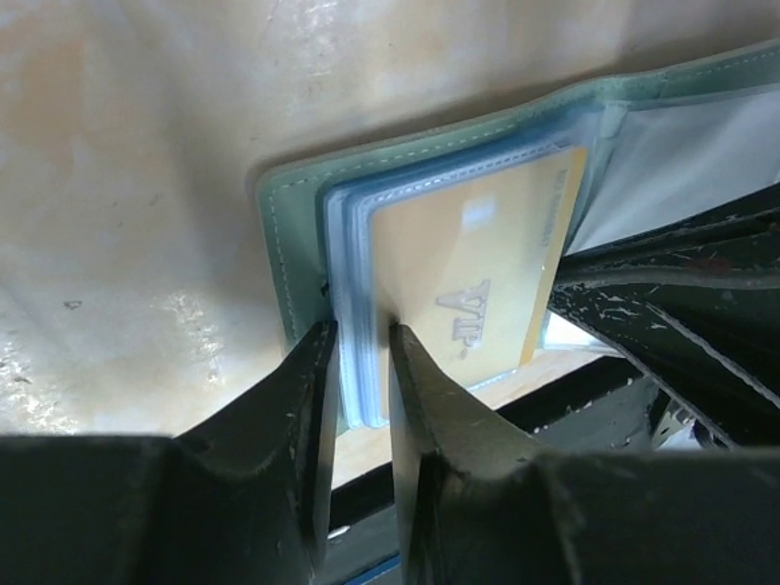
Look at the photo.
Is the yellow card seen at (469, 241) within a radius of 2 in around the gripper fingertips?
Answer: Yep
